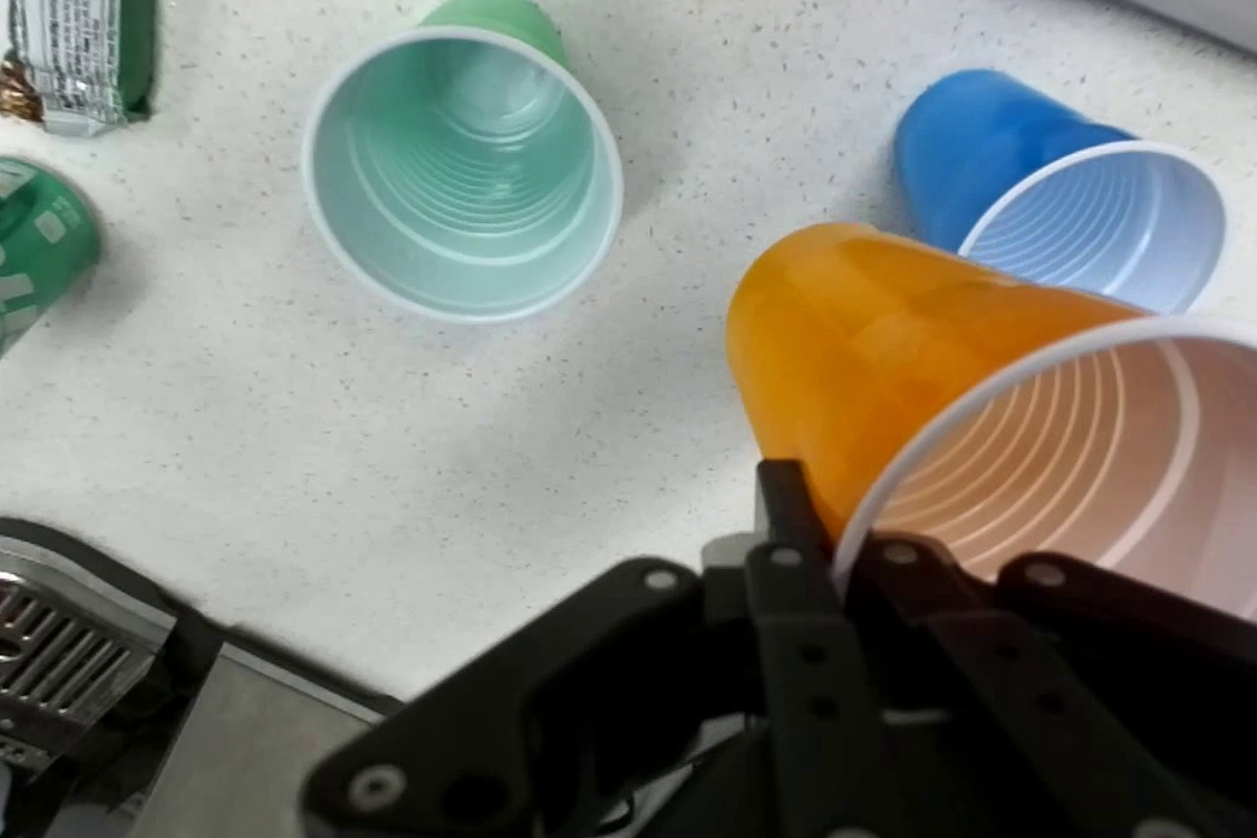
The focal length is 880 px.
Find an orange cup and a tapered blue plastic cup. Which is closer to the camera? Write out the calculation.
Orange cup: at (1145, 402), depth: about 17.8 cm
Tapered blue plastic cup: at (1070, 203), depth: about 34.3 cm
Depths: 17.8 < 34.3
Closer: orange cup
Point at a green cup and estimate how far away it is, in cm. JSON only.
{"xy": [460, 148], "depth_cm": 34.9}
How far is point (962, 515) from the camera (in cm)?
21.3
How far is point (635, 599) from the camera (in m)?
0.115
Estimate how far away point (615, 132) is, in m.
0.369
